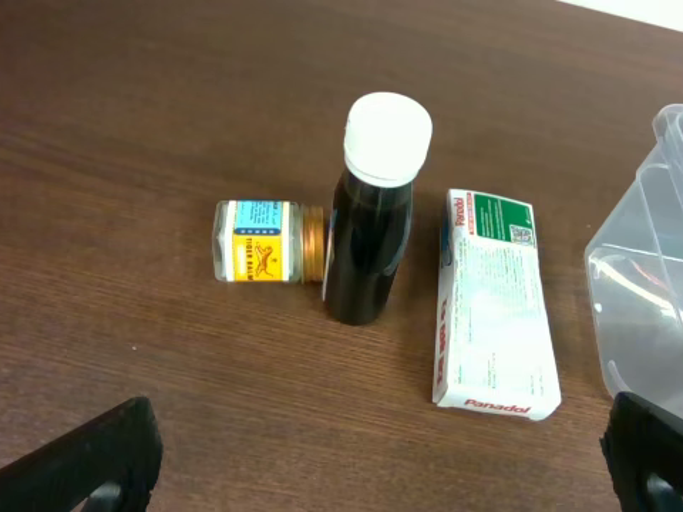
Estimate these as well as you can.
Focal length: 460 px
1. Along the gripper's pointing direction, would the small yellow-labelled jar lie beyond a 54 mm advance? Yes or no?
yes
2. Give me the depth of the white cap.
approx. 160 mm
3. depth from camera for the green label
approx. 260 mm
